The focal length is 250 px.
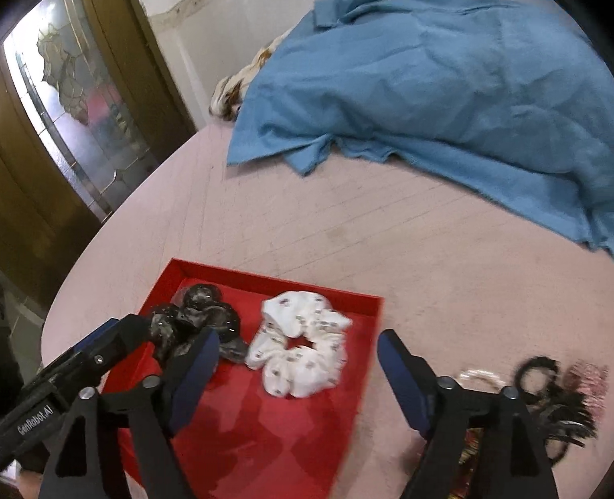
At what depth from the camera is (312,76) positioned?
1.200ft

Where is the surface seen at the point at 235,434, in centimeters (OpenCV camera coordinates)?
(-6.0, 15.6, 15.9)

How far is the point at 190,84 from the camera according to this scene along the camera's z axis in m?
0.82

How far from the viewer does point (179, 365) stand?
7.9 cm

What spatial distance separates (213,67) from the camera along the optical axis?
2.465ft

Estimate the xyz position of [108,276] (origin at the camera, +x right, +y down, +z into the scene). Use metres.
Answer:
(-0.348, 0.041, 0.328)

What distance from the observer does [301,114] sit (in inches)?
15.54

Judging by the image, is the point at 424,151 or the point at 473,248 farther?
the point at 424,151

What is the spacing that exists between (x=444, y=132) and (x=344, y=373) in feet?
1.17

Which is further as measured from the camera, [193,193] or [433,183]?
[193,193]

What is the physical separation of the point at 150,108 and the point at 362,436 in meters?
1.16

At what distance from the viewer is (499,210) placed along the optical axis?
0.870 ft

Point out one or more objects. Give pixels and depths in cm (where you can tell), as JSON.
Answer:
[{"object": "white dotted scrunchie", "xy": [302, 349], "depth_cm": 17.2}, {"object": "blue cloth", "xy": [442, 76], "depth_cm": 25.2}, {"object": "dark grey scrunchie", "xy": [198, 317], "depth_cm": 18.7}, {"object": "red tray", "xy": [262, 437], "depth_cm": 15.6}, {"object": "pearl bracelet", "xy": [479, 377]}]

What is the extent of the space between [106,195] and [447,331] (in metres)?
1.06

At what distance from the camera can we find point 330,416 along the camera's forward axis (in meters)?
0.16

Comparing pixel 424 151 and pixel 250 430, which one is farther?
pixel 424 151

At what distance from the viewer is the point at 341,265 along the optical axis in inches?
10.23

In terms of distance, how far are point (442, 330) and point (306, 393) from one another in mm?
134
